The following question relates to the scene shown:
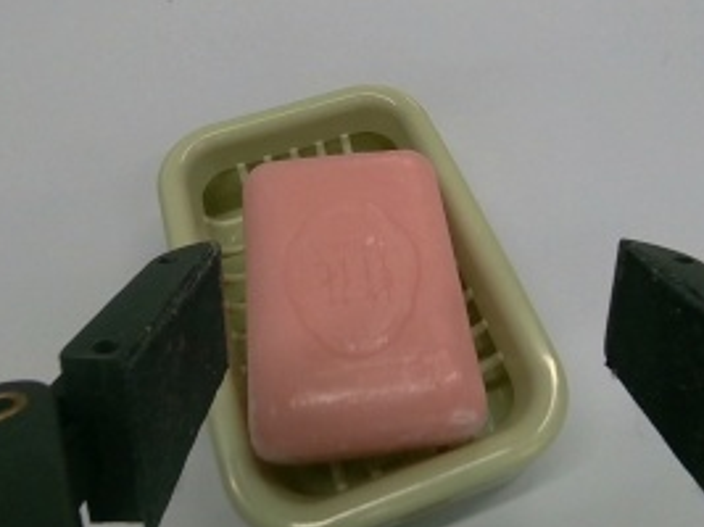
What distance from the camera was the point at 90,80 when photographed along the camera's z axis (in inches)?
9.01

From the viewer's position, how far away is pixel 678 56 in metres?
0.227

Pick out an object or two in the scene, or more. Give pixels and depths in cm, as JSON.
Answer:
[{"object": "white table", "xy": [655, 88], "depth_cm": 22.0}, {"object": "pink soap", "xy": [354, 306], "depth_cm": 13.1}, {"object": "pale green dish", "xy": [531, 404], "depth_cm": 13.6}]

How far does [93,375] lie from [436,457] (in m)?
0.087

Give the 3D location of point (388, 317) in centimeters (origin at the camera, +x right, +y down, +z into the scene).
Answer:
(0.8, 1.2, 13.0)

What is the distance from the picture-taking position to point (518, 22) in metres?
0.238

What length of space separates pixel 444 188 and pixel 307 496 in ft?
0.294

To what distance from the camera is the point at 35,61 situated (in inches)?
9.24

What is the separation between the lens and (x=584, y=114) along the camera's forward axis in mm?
215

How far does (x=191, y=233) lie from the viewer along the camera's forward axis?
0.161 m

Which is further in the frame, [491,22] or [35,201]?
[491,22]

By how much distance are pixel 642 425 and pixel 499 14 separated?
0.568 feet

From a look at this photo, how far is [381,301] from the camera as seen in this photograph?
0.132m

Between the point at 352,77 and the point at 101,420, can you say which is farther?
the point at 352,77

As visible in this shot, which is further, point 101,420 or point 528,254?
point 528,254

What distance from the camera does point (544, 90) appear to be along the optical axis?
0.221 metres

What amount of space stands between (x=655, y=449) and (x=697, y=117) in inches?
5.09

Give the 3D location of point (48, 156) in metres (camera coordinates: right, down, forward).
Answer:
(-0.112, -0.040, 0.212)
